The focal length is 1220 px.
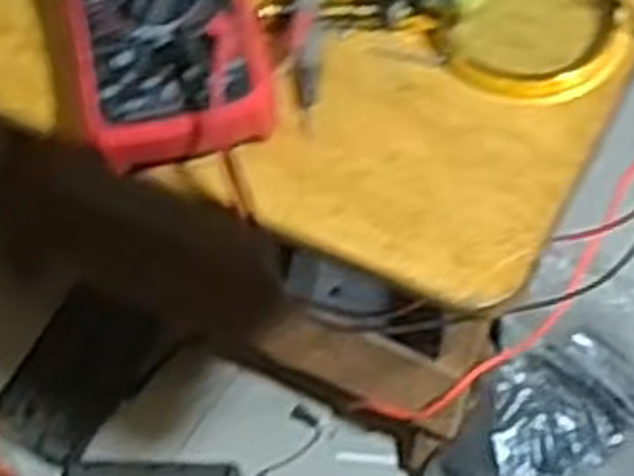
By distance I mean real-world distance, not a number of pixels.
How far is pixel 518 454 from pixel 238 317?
0.305 metres

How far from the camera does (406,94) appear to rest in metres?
0.581

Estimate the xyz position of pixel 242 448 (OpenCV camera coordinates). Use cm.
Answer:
(-6.4, 18.3, 107.0)

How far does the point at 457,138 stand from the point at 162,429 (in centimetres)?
60.1

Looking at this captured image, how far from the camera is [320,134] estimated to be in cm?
57.8

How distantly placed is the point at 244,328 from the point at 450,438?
9.22 inches

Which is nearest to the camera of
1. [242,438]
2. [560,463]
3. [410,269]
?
[410,269]

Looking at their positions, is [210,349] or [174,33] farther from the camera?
[210,349]

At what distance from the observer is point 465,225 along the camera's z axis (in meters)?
0.547

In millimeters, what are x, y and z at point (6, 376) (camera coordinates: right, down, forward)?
(-277, 124, 1124)

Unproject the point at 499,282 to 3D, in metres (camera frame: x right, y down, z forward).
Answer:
(0.080, 0.020, 0.527)

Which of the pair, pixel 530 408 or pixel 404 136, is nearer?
pixel 404 136

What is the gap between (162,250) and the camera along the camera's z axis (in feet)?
3.715

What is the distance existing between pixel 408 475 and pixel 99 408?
29.7 centimetres

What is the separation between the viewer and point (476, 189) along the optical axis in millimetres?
555

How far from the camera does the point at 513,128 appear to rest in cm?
56.4

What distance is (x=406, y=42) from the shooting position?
0.595m

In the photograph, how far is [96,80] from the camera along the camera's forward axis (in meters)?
0.558

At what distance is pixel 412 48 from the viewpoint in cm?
59.4

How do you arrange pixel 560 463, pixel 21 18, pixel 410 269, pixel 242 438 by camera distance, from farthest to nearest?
pixel 242 438 > pixel 560 463 > pixel 21 18 > pixel 410 269

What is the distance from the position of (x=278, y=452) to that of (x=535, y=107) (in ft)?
1.885

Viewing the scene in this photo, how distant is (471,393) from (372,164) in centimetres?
45.2

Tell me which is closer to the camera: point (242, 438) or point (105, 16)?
point (105, 16)
